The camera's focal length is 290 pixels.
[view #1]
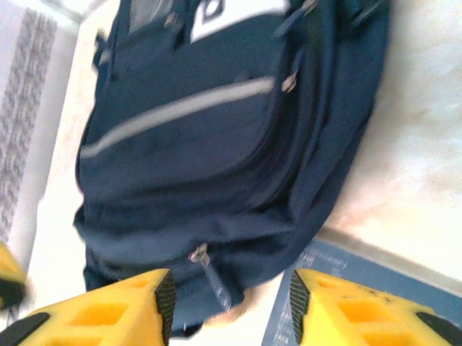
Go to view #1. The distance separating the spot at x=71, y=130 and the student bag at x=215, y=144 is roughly 54 centimetres.
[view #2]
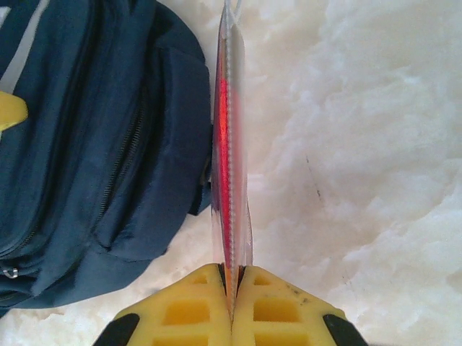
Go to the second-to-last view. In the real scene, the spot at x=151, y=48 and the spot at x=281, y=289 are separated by 28 centimetres, point to point.
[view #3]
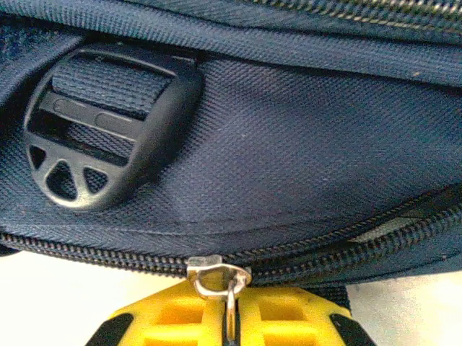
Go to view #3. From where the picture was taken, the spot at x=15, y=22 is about 7 centimetres away.
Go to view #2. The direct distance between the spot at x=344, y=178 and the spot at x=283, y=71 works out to 9 centimetres.
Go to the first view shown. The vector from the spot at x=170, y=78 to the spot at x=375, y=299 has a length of 26 centimetres.
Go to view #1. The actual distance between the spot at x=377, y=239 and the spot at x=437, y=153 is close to 7 centimetres.
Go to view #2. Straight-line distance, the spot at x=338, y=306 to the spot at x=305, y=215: 6 centimetres.
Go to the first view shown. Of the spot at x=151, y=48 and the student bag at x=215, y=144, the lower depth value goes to the student bag at x=215, y=144.
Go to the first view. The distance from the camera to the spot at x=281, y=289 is 22 centimetres.
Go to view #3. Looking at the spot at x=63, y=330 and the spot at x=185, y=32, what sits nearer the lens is the spot at x=185, y=32.
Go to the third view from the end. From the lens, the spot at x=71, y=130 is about 61 centimetres away.
